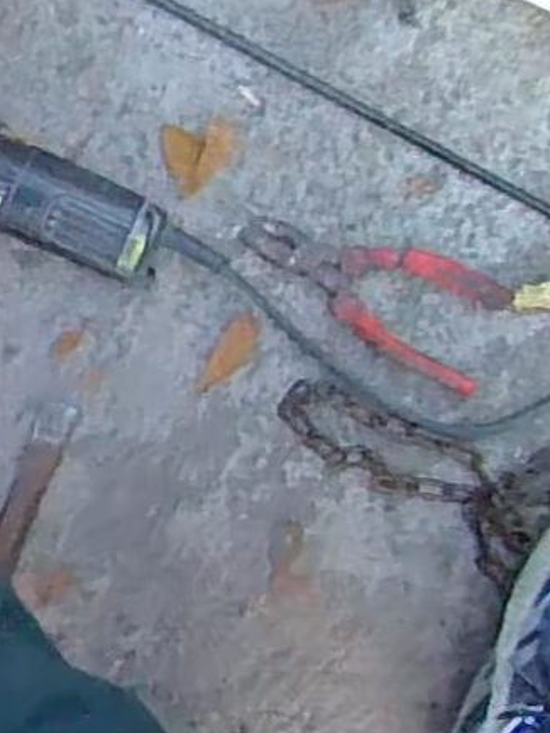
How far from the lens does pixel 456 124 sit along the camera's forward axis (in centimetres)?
66.2

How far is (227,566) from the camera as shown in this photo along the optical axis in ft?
2.255

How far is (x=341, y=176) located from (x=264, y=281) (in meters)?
0.087

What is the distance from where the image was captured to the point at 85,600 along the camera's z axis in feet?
2.255

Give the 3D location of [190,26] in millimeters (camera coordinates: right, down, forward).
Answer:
(-57, -229, 652)

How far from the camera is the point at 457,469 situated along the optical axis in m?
0.674

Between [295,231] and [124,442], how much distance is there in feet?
0.599

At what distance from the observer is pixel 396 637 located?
2.262ft

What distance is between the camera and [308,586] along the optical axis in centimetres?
68.5

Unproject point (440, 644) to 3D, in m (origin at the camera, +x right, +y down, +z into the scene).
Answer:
(0.111, 0.185, 0.689)

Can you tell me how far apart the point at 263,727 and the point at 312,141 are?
39.6 centimetres

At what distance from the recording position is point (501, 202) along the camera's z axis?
2.188 feet

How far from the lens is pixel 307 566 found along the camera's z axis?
0.684 meters

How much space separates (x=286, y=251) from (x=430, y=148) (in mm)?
120

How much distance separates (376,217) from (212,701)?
34.5 cm

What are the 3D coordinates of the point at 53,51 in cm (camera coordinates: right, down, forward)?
(-14.8, -21.0, 64.9)

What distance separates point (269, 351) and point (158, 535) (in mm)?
146

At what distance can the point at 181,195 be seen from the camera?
663mm
